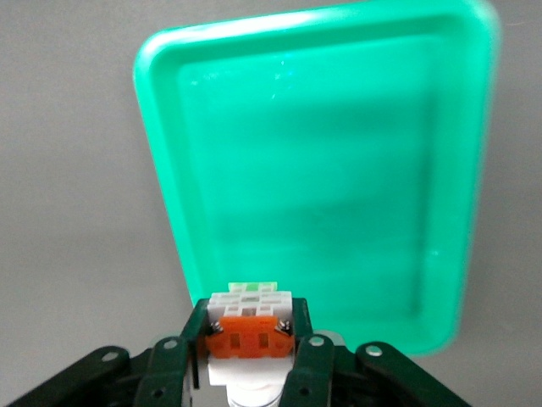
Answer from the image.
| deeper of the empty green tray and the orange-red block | The empty green tray |
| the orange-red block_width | 17 millimeters |
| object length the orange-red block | 35 millimeters |
